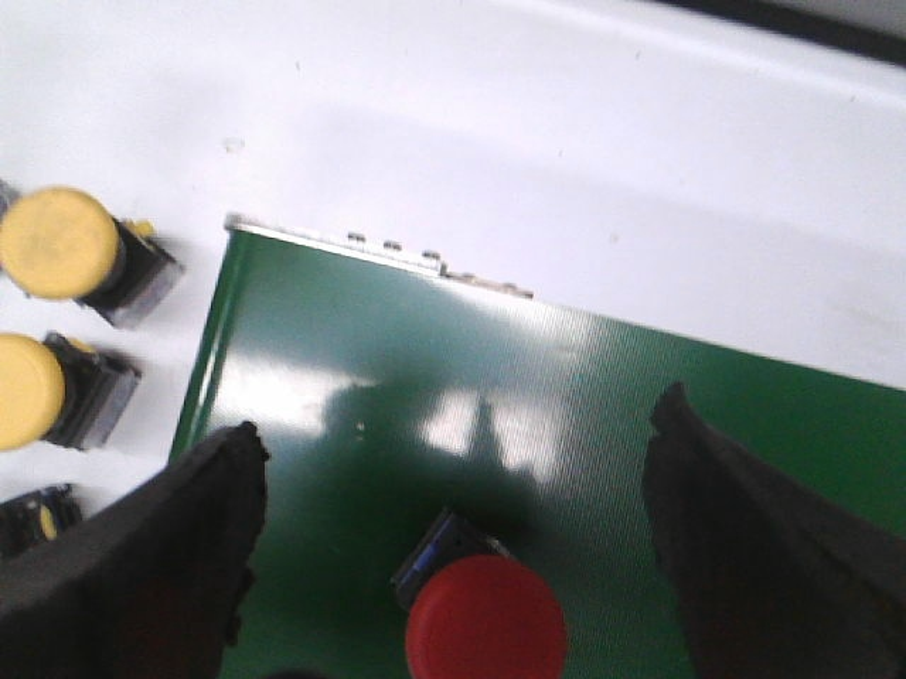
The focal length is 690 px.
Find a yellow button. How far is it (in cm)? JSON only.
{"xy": [58, 234], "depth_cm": 23.4}
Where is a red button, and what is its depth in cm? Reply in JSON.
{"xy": [486, 618], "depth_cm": 15.2}
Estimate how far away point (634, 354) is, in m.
0.250
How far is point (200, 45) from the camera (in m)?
0.322
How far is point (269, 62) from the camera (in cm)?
32.3
